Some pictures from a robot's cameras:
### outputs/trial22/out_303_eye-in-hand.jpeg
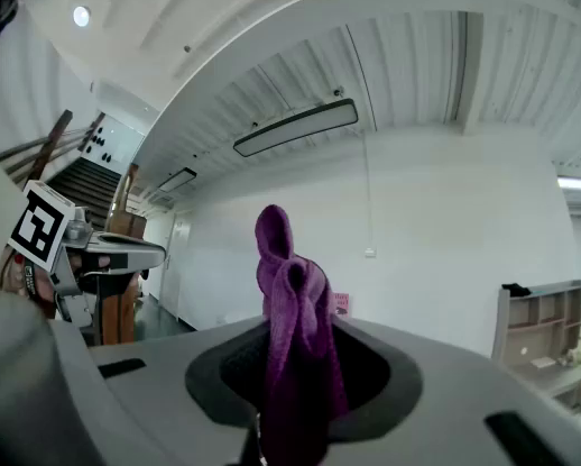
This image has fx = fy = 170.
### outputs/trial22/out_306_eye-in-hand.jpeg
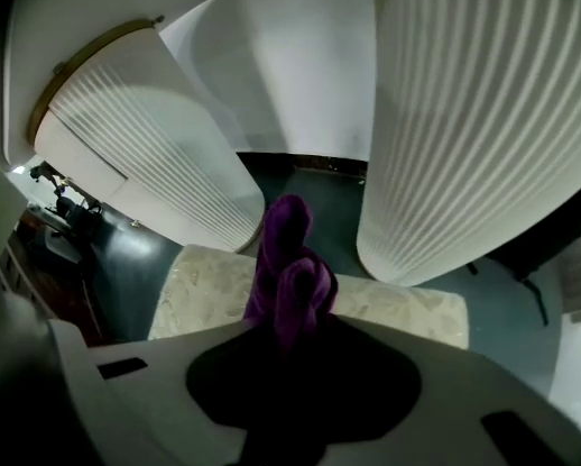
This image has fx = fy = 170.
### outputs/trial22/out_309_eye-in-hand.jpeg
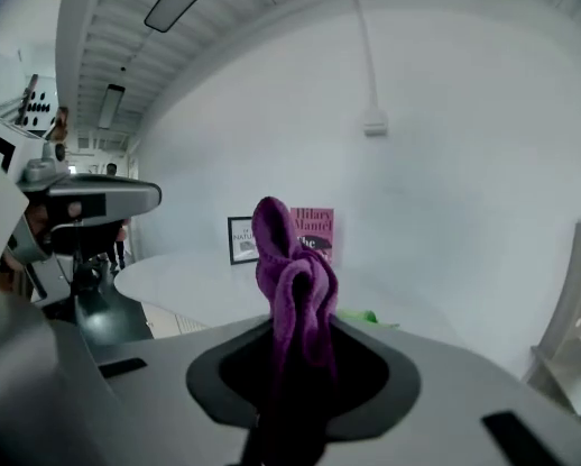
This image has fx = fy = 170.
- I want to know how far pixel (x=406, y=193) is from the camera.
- 50.6 cm.
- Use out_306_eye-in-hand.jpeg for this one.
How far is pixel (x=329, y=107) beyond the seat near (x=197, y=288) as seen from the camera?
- 28.1 cm.
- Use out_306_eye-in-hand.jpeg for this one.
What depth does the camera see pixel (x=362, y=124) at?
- 45.5 cm.
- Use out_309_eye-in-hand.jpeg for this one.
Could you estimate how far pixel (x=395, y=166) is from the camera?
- 51.4 cm.
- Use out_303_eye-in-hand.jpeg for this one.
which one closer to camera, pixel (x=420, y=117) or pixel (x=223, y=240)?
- Pixel (x=420, y=117).
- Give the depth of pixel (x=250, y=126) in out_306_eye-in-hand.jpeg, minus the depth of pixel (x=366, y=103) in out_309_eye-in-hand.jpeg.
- 11.4 cm.
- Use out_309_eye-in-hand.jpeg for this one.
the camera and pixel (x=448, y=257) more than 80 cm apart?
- No.
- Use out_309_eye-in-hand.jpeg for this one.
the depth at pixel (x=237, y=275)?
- 57.8 cm.
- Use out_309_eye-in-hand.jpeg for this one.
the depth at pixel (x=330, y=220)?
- 56.1 cm.
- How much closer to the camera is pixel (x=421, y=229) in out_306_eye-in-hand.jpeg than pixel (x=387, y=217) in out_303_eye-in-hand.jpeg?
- 99.5 cm.
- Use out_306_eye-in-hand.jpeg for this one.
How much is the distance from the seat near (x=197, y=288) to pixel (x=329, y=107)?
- 57.6 cm.
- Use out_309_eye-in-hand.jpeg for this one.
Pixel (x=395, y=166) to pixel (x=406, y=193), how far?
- 10.5 cm.
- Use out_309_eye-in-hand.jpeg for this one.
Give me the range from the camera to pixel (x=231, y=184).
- 93.0 cm.
